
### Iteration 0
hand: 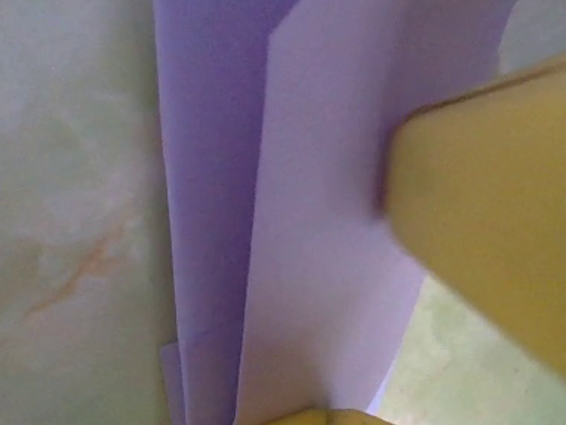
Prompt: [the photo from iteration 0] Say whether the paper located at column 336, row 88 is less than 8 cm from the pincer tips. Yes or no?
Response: yes


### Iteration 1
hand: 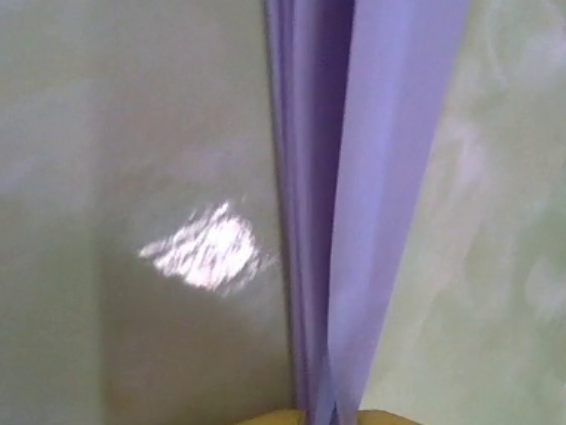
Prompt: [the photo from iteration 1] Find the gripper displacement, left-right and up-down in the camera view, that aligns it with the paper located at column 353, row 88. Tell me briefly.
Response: Just 0.3 cm to the right and 4.8 cm up.

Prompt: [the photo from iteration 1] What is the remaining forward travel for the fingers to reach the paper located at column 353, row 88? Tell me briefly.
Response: Roughly 1.4 cm ahead of the tips.

